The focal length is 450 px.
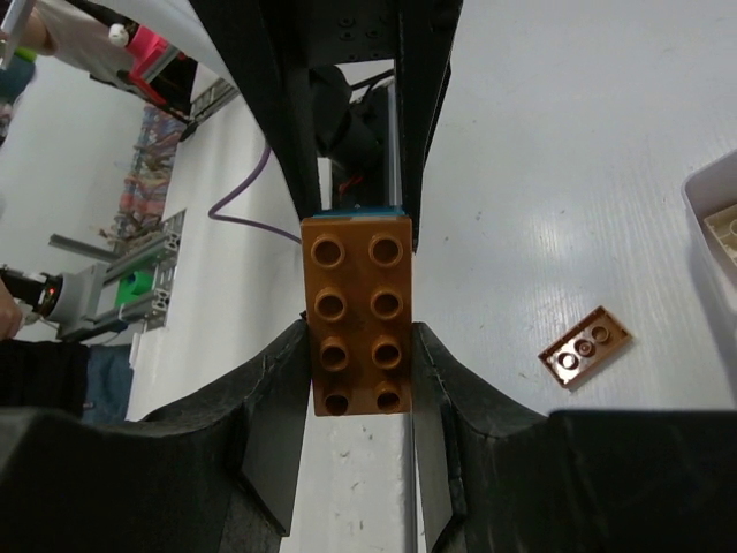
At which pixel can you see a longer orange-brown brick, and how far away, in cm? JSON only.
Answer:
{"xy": [358, 312], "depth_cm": 13.3}

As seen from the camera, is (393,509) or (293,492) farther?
(393,509)

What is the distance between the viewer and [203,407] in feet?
0.26

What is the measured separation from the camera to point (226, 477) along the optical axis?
6.5 centimetres

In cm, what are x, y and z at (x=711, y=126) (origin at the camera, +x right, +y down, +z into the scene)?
(25.9, -11.5, 34.7)

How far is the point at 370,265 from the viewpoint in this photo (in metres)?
0.13

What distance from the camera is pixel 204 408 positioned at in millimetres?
77

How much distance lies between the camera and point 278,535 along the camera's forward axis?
9.7 centimetres

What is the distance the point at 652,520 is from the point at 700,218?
355 mm

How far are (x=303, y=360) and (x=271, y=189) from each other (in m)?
0.64

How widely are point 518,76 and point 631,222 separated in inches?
8.39

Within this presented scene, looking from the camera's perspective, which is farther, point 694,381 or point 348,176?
point 348,176

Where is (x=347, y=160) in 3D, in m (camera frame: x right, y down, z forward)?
(-0.037, -0.139, 0.553)

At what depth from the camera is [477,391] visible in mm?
87

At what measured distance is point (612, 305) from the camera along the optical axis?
35.2cm

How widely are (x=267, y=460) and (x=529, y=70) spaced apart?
49.5 cm

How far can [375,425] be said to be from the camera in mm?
449

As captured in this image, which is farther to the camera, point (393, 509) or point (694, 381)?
point (393, 509)
